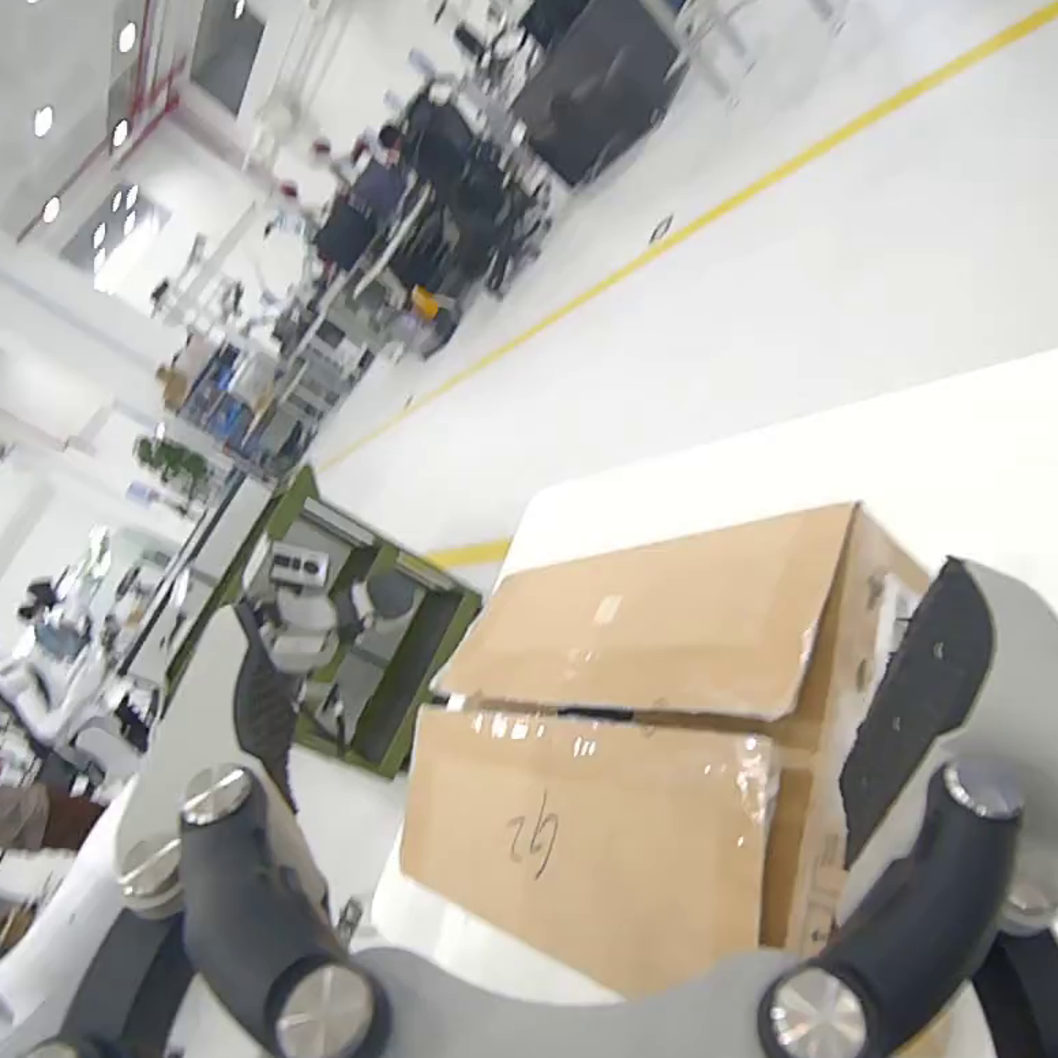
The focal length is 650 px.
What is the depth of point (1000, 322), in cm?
135.6
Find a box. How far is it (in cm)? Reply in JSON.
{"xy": [626, 794], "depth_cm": 34.0}
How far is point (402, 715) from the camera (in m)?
1.93
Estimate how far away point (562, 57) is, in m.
3.58
